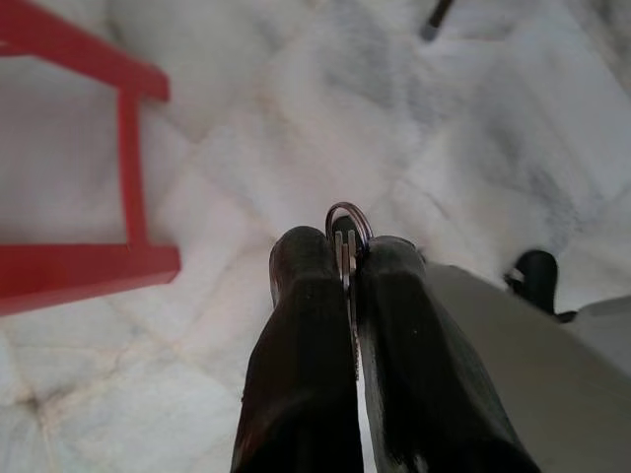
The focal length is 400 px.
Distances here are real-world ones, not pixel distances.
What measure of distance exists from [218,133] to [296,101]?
132 mm

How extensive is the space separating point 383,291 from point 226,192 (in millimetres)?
587

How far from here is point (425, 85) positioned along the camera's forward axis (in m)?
0.617

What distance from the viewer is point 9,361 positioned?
25.51 inches

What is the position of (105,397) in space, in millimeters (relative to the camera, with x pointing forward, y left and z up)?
(654, 358, -259)

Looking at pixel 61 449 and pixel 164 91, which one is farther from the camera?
pixel 61 449

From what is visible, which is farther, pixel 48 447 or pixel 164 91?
pixel 48 447

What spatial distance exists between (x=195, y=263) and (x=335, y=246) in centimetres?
58.0

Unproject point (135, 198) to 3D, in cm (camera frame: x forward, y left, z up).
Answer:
(52.0, 24.6, 5.6)

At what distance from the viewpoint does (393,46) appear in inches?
24.05

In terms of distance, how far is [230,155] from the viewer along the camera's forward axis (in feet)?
2.042

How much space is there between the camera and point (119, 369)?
649 millimetres

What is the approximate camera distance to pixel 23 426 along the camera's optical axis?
0.660 metres

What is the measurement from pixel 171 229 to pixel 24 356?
12.77 inches

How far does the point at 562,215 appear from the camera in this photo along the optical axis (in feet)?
2.089

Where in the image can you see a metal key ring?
(354,216)

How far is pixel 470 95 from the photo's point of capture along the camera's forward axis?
619mm
